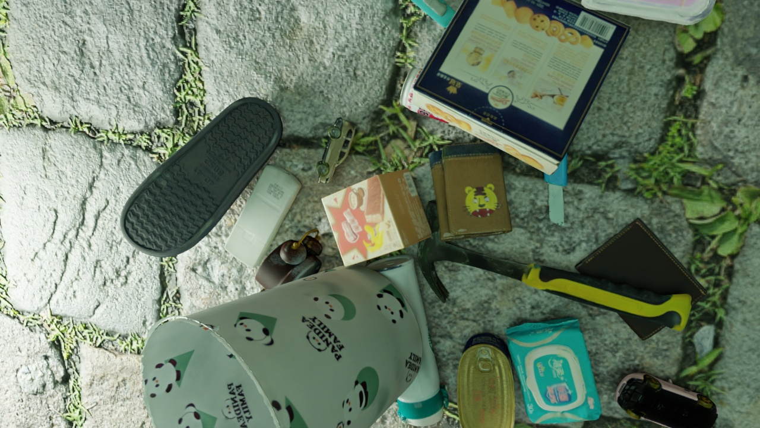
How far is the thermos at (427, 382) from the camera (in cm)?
72.7
